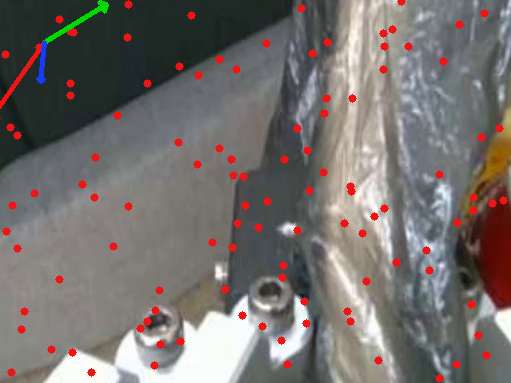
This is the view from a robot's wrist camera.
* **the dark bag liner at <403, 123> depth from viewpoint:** 3.7 inches.
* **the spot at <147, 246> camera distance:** 16.3 inches.
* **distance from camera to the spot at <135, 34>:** 13.3 inches.
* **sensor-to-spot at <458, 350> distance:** 3.6 inches.
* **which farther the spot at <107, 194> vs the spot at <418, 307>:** The spot at <107, 194>.
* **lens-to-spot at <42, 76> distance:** 12.7 inches.
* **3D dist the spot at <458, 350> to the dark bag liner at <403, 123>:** 1.2 inches.
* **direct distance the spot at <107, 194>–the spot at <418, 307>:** 11.8 inches.
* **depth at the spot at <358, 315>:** 3.6 inches.
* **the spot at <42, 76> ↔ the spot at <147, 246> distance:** 5.1 inches.
